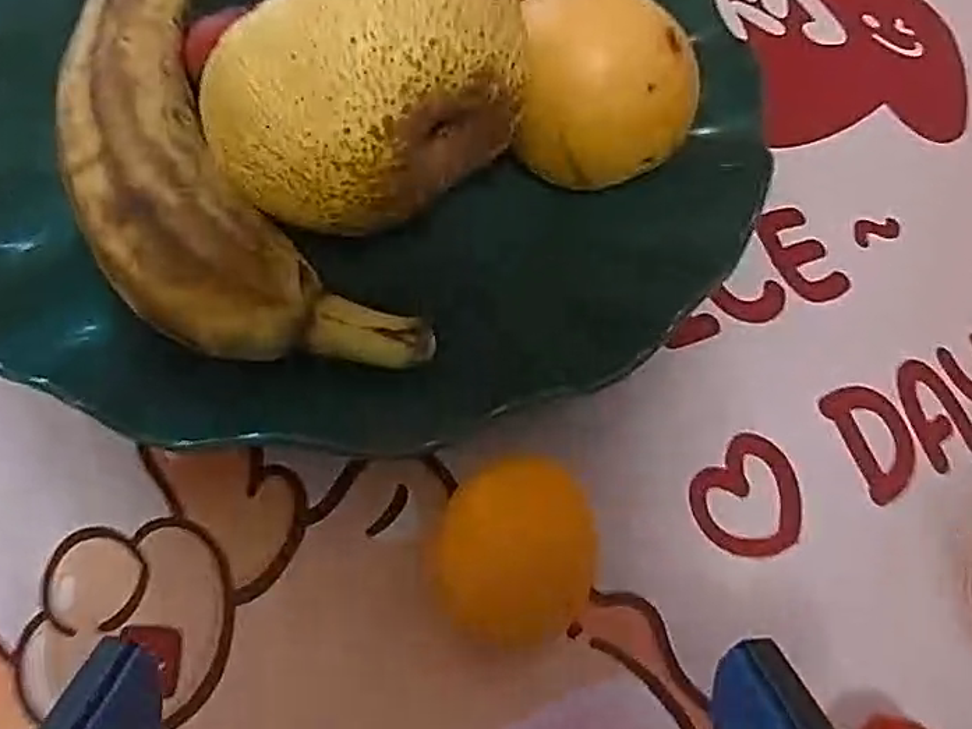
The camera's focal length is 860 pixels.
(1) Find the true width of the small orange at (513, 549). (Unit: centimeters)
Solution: 3.2 centimeters.
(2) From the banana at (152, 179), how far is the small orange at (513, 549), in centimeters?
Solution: 10.7 centimeters.
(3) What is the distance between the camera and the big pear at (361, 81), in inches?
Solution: 5.9 inches.
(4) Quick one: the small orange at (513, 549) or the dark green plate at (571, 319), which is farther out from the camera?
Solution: The dark green plate.
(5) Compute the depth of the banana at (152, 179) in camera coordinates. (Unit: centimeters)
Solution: 17.1 centimeters.
